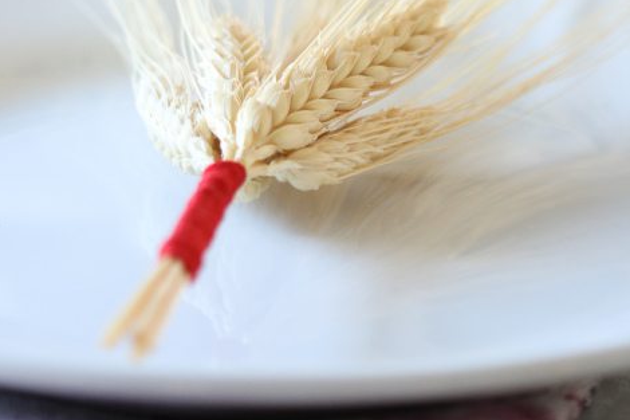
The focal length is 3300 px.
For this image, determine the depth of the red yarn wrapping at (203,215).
23.5 inches
